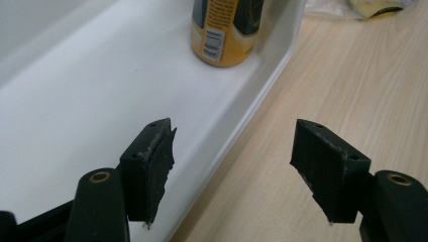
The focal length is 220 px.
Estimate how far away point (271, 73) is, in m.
0.180
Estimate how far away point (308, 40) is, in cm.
23.2
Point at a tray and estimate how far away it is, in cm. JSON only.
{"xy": [237, 121], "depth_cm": 17.2}
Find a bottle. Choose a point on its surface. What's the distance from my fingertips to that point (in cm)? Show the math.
Where the fingertips would meet: at (232, 135), depth ≈ 11.4 cm
Bottle: at (225, 32), depth ≈ 16.9 cm
Forward = object depth - fingertip depth = 16.9 - 11.4 = 5.5 cm
Right of the fingertips ≈ -0.1 cm
Down from the fingertips ≈ -7.6 cm
Straight-line distance = sqrt(forward^2 + right^2 + down^2) = sqrt(5.5^2 + (-0.1)^2 + (-7.6)^2) = 9.4 cm
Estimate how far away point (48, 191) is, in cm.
15.3
